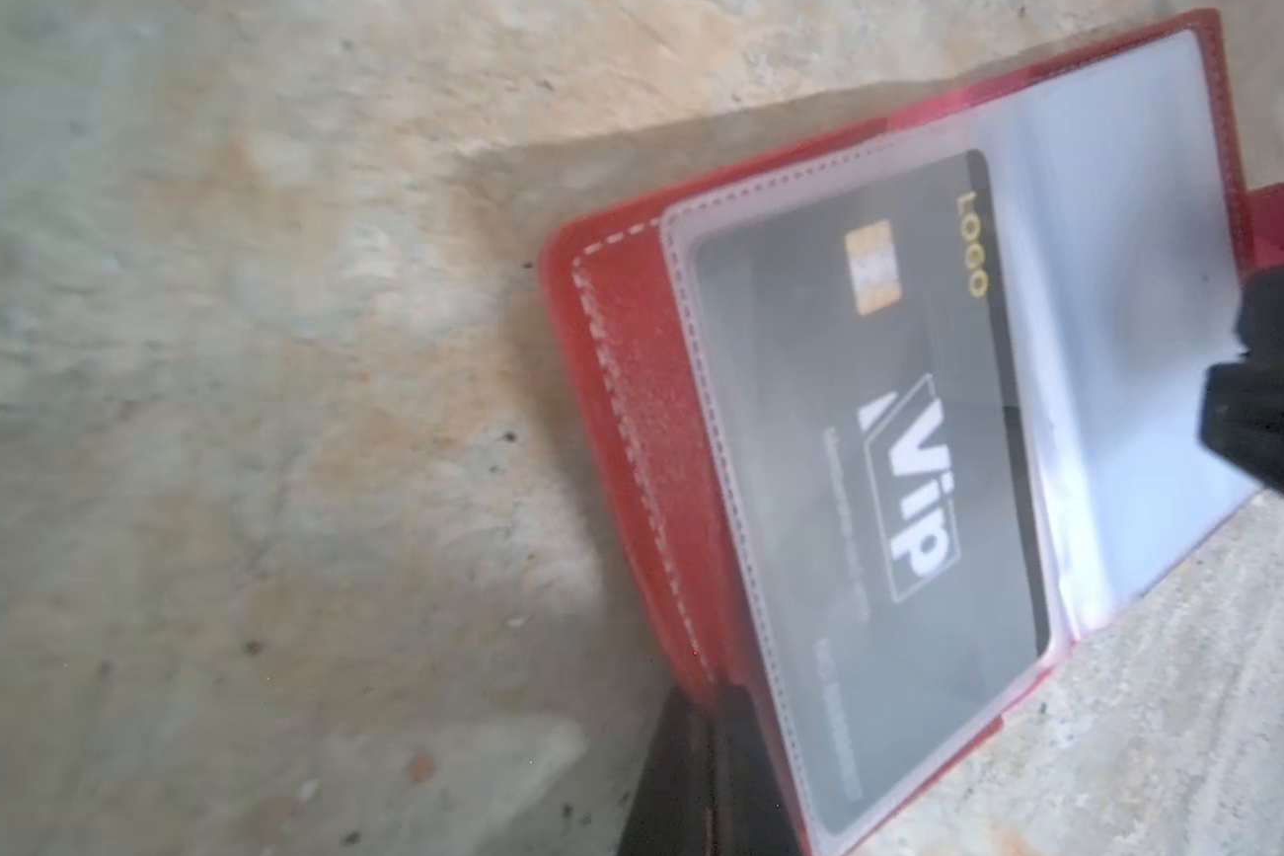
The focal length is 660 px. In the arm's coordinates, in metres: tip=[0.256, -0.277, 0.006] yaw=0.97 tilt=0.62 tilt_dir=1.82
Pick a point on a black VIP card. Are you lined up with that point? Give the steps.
Black VIP card: at (872, 445)
Spot straight below the gripper: (696, 716)
Error right in the picture: about 0.026 m
Error up in the picture: about 0.035 m
Picture right, in the arm's axes = (cos(yaw), sin(yaw)) = (cos(0.97), sin(0.97)) = (0.565, 0.825)
Picture up, in the arm's axes = (-sin(yaw), cos(yaw)) = (-0.825, 0.565)
Move = error right * picture right + error up * picture up = 0.026 * (0.565, 0.825) + 0.035 * (-0.825, 0.565) = (-0.014, 0.041) m
New position = tip + move = (0.256, -0.277) + (-0.014, 0.041) = (0.242, -0.236) m
Distance to move = sqrt((-0.014)^2 + 0.041^2) = 0.043 m
Lined up (within 0.02 m)? 0.043 >= 0.02, so no
